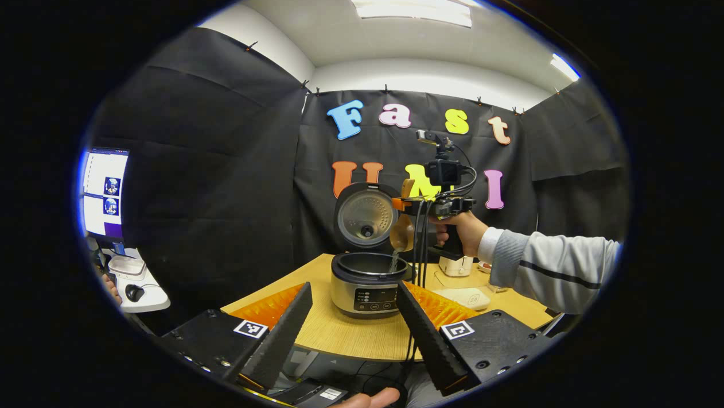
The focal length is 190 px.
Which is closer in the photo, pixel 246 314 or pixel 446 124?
pixel 246 314

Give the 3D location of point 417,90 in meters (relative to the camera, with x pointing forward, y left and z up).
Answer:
(1.119, -0.431, 1.003)

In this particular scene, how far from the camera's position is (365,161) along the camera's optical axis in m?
1.124

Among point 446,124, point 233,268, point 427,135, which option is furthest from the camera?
point 446,124

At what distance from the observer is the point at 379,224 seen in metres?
0.591

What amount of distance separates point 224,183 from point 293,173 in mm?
489

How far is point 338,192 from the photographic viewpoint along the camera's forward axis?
1112 millimetres

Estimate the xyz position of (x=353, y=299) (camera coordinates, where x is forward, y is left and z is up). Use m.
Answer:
(0.359, 0.019, -0.241)

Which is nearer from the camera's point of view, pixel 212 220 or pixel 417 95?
pixel 212 220

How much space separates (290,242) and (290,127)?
2.754 feet

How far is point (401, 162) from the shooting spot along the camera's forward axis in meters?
1.108

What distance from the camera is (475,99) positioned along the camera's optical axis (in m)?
1.060

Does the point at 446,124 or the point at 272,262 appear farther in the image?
the point at 446,124

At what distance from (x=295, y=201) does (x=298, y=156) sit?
0.342 m

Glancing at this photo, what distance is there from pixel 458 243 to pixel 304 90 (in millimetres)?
1446

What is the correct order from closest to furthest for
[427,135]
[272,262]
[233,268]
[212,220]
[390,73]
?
1. [427,135]
2. [212,220]
3. [233,268]
4. [272,262]
5. [390,73]

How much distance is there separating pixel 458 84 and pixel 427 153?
91.7cm

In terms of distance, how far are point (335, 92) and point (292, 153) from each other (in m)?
0.659

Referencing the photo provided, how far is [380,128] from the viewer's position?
1.129m

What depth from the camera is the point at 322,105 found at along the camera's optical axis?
117.3cm

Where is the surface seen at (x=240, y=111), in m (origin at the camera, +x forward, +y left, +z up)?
(0.668, 0.629, 0.545)

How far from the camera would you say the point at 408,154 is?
3.632 feet

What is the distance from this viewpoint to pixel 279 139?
967 millimetres
